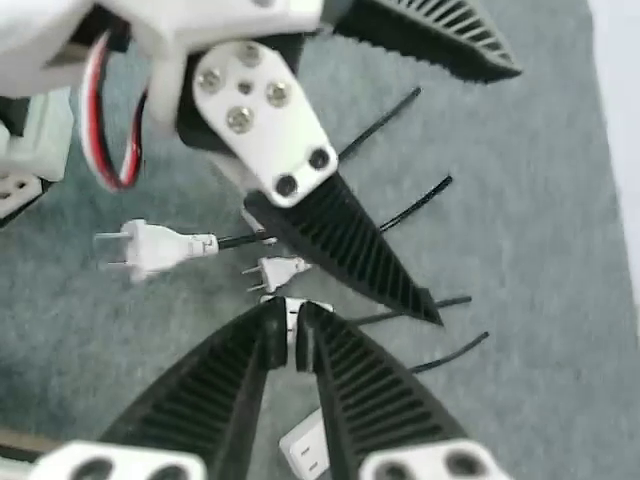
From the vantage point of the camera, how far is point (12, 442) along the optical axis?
0.858ft

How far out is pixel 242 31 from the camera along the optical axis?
0.311ft

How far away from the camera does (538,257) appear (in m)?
0.406

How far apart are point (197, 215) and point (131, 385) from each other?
0.115 m

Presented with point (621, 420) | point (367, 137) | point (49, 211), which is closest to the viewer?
point (49, 211)

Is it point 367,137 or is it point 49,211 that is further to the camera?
point 367,137

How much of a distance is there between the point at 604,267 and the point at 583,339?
0.246 feet

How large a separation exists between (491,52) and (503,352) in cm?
30.5

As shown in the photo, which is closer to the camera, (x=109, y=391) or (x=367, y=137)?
(x=109, y=391)

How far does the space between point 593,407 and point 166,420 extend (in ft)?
1.465

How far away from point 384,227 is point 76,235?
0.209 meters

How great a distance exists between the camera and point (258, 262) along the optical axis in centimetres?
31.7

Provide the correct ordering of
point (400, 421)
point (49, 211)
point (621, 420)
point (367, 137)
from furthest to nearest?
point (621, 420)
point (367, 137)
point (49, 211)
point (400, 421)

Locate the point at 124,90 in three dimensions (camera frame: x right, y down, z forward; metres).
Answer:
(-0.132, -0.097, 0.292)

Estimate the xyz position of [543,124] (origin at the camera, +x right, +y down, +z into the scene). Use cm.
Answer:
(20.1, -10.9, 42.5)

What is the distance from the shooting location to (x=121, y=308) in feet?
0.928

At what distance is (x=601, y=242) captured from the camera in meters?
0.440

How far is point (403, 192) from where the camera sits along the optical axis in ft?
1.174

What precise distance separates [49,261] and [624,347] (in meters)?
0.492

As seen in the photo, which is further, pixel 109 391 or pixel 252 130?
pixel 109 391

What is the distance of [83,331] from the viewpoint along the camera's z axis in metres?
0.274

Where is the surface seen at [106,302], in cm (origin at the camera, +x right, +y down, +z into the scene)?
(-13.8, 3.8, 28.0)

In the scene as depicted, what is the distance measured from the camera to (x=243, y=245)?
31.4 centimetres
